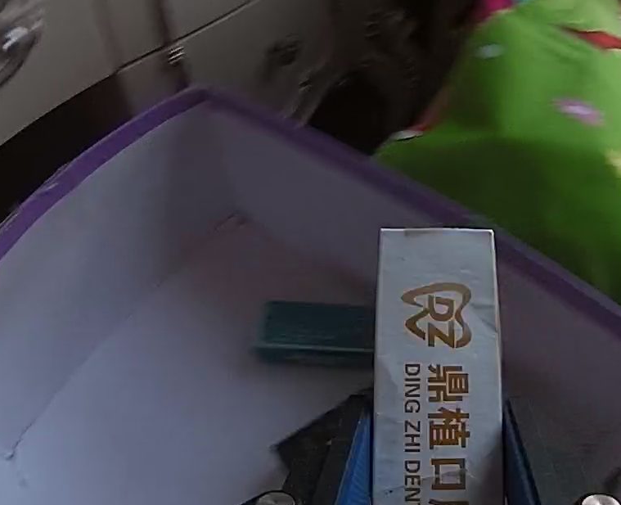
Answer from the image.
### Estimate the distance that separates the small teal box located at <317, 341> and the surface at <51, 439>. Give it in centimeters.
About 18.2 centimeters.

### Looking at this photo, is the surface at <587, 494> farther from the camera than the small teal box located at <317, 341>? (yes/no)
No.

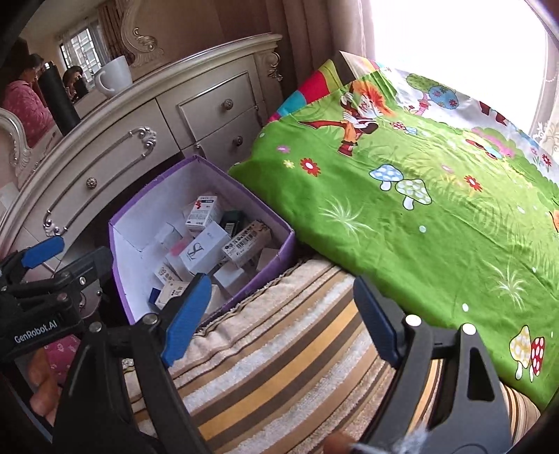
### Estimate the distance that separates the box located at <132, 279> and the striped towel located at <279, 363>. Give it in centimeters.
About 31.6 centimeters.

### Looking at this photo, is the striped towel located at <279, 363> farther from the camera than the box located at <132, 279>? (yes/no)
No.

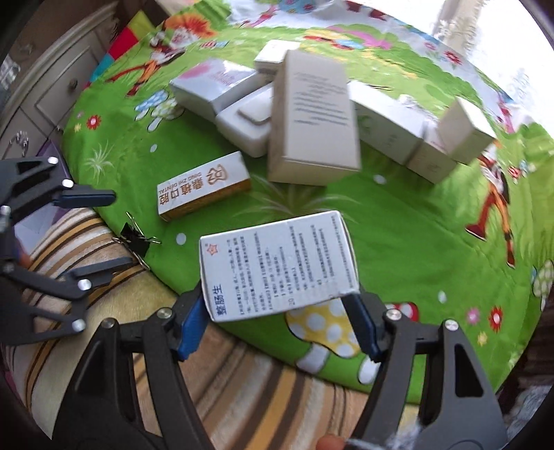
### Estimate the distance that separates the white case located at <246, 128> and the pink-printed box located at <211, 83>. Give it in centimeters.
About 7.5 centimeters.

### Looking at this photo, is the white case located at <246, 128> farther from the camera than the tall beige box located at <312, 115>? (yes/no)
Yes.

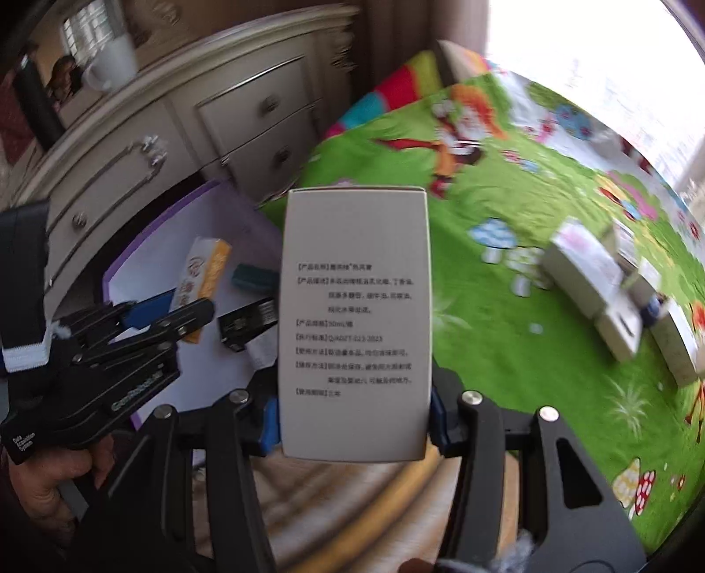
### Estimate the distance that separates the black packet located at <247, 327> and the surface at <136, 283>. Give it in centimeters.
About 21.9 centimeters.

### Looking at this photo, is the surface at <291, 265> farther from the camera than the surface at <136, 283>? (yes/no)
No.

